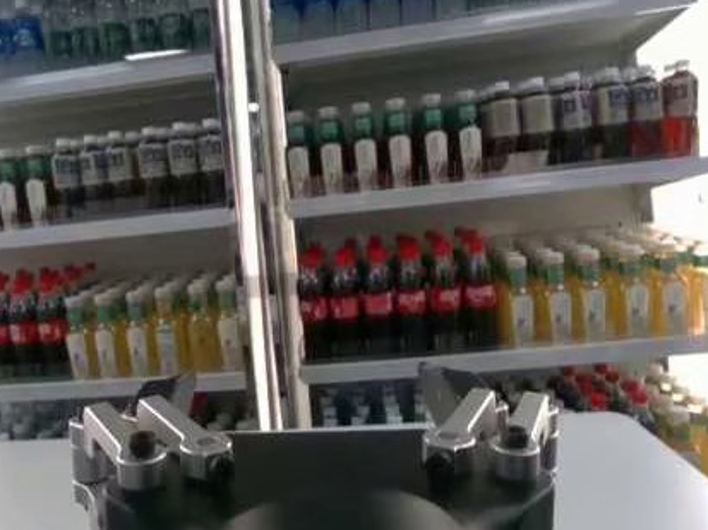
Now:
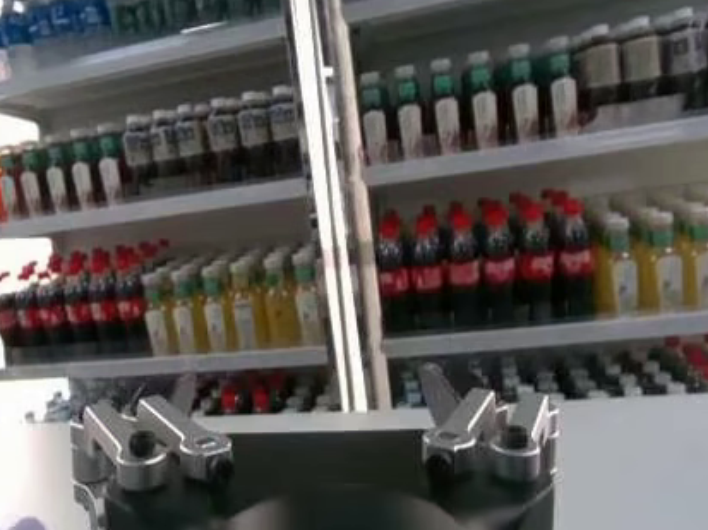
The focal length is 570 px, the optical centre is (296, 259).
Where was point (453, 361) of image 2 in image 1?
[369, 387]
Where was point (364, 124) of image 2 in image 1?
[289, 159]
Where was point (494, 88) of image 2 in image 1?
[409, 132]
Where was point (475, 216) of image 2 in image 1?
[392, 250]
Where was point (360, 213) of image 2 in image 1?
[285, 243]
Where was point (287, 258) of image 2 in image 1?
[211, 284]
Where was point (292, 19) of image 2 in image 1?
[222, 56]
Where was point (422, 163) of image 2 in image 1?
[342, 199]
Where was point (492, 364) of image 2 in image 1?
[405, 391]
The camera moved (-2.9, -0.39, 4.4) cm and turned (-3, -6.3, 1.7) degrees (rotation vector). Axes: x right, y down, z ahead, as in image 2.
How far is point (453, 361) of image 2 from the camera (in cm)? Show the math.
In image 1: (369, 387)
Lens distortion: small
Corrected for the turn = (369, 387) rotated by (3, 6.3, -1.7) degrees = (436, 355)
Parallax in x = 436 - 453 = -17 px
Pixels from centre = 436 - 296 = 140 px
Depth = (focal length * move right - pixels from centre * move ahead) / parallax = (570 * (-2.9) - 140 * 4.4) / (-17) = (-1653 - 616) / (-17) = -2269 / (-17) = 133.5 cm
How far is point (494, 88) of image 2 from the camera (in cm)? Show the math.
In image 1: (409, 132)
Lens distortion: small
Corrected for the turn = (409, 132) rotated by (3, 6.3, -1.7) degrees = (473, 92)
Parallax in x = 473 - 494 = -21 px
Pixels from centre = 473 - 296 = 177 px
Depth = (focal length * move right - pixels from centre * move ahead) / parallax = (570 * (-2.9) - 177 * 4.4) / (-21) = (-1653 - 778.8) / (-21) = -2431.8 / (-21) = 115.8 cm
